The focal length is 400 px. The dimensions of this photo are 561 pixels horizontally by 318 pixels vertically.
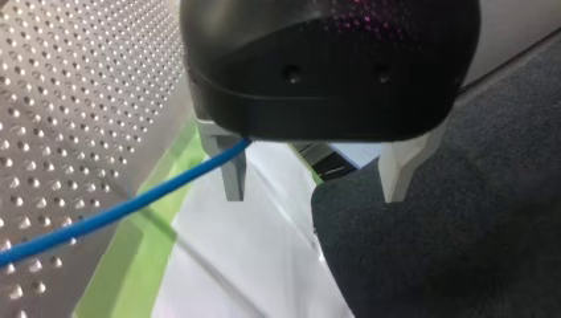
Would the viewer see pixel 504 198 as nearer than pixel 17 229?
No

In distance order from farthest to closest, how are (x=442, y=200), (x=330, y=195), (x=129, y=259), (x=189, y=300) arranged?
(x=330, y=195) → (x=442, y=200) → (x=189, y=300) → (x=129, y=259)

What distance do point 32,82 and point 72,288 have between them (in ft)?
0.538

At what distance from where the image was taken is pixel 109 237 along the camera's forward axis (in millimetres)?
290

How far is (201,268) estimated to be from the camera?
0.361m

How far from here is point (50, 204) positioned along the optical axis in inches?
10.39

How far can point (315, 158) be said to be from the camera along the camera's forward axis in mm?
1361

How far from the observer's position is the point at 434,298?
591mm

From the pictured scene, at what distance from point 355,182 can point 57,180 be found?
1.889 feet

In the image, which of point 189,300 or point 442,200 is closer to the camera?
point 189,300

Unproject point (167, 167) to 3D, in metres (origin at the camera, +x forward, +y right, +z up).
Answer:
(0.396, -0.116, 0.004)

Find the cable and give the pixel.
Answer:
[113,213]

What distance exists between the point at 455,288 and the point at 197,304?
406 millimetres

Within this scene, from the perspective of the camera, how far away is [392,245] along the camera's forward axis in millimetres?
651

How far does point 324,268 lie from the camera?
2.196ft

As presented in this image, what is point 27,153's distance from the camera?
0.884 ft

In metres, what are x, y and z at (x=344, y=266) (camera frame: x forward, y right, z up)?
(0.672, 0.100, -0.159)

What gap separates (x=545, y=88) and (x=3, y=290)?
75.0cm
